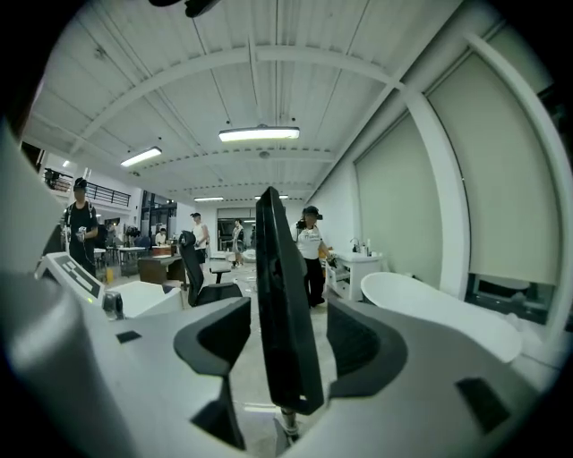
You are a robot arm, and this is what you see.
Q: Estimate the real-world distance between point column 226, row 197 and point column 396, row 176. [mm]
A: ~4691 mm.
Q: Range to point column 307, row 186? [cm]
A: ~448.1 cm.
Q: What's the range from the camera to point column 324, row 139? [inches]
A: ~89.6 in.
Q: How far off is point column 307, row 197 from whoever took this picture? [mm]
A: ~4905 mm.
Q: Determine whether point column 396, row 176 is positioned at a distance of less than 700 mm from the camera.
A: No.
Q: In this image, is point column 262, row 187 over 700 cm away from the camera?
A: No.
